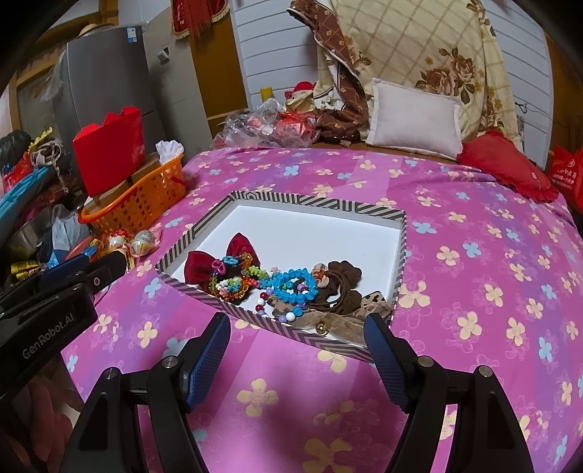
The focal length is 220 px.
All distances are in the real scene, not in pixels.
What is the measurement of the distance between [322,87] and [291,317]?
1023 mm

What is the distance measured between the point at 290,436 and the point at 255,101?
1.39m

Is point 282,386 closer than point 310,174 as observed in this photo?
Yes

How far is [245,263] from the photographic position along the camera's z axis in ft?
0.94

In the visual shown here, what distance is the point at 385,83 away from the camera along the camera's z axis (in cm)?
71.6

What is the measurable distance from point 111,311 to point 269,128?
90.3 centimetres

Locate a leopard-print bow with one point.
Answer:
[368,304]

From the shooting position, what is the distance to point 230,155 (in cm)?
71.8

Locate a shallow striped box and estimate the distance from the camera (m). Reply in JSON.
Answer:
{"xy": [317, 203], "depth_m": 0.369}

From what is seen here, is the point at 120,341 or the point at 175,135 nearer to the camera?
the point at 120,341

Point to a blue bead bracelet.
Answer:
(293,286)

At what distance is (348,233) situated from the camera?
13.38 inches

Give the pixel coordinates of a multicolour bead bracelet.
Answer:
(233,282)

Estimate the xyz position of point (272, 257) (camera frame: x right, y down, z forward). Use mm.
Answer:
(-30, -2, 326)

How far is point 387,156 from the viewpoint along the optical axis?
57.2 cm

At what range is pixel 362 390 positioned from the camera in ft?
0.59

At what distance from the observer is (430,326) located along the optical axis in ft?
0.69

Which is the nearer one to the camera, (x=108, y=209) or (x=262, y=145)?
(x=108, y=209)

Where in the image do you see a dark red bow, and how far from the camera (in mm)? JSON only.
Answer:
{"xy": [204, 263], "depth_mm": 286}

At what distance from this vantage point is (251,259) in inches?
11.58

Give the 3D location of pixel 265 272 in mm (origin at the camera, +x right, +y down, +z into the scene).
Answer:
(-36, 18, 281)

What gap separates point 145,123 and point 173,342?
1.34 meters
